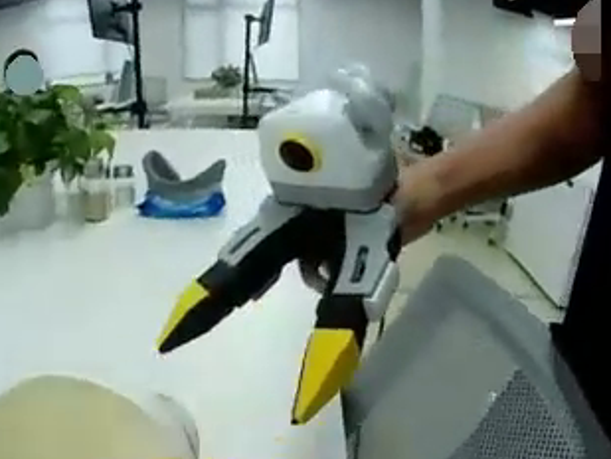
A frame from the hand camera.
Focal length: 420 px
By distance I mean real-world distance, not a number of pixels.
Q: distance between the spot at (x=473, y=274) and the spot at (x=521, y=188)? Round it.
About 0.09 meters apart.
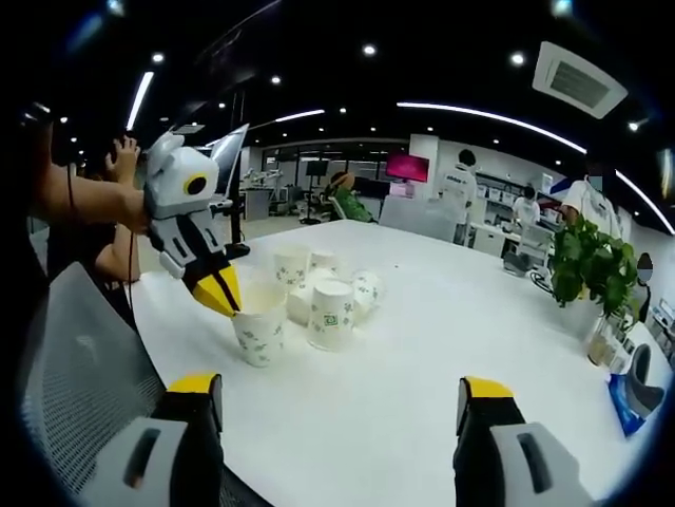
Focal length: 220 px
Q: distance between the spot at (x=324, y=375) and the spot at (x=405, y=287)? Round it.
About 0.33 meters apart.
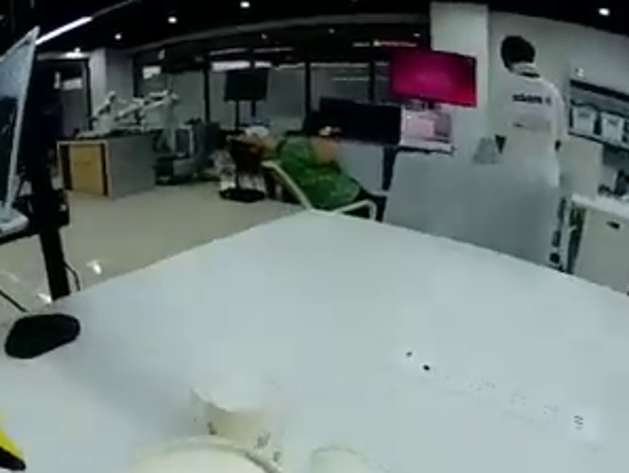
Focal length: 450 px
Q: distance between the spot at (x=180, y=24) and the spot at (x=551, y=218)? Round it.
About 5.48 meters apart.
